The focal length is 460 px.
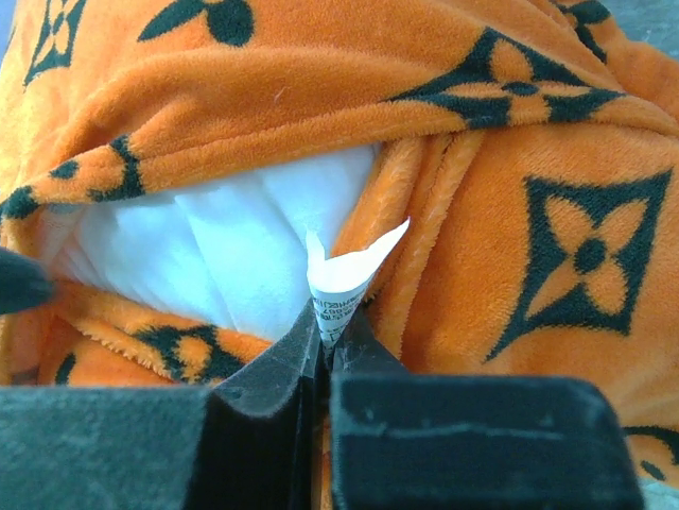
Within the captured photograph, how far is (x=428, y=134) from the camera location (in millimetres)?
140

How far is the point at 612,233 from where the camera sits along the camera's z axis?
13.8 cm

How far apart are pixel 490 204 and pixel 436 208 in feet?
0.055

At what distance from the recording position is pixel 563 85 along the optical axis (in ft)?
0.481

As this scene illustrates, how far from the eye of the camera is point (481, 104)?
138mm

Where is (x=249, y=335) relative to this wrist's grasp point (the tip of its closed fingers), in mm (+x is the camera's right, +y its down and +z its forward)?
(-30, 9, 6)

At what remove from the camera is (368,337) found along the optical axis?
0.351ft

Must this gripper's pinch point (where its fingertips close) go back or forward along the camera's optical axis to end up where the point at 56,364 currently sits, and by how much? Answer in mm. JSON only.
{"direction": "forward", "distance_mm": 51}

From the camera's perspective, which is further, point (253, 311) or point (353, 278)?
point (253, 311)

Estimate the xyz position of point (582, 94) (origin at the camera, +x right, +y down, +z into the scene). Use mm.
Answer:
(79, -52, 144)

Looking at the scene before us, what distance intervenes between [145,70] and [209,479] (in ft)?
0.497

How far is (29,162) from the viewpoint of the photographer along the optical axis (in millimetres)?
191

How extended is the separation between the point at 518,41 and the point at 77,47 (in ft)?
0.571

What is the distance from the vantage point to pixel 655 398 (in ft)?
0.515

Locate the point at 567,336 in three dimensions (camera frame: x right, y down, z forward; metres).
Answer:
(0.072, 0.025, 0.141)

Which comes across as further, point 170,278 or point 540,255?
point 170,278

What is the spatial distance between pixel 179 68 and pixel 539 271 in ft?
0.421

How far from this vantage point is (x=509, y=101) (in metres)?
0.139

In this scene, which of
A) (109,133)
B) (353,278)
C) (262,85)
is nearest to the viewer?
(353,278)

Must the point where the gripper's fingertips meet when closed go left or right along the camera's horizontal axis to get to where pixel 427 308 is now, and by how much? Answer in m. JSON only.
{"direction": "right", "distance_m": 0.027}

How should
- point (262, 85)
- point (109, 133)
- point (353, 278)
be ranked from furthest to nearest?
1. point (109, 133)
2. point (262, 85)
3. point (353, 278)

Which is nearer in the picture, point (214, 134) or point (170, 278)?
point (214, 134)

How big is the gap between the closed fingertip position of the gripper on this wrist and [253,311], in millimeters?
29

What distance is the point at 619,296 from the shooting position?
0.139m

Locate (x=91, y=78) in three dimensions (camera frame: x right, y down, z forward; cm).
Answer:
(-9.6, -6.9, 18.1)

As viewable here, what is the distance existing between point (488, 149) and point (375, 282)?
5.4cm
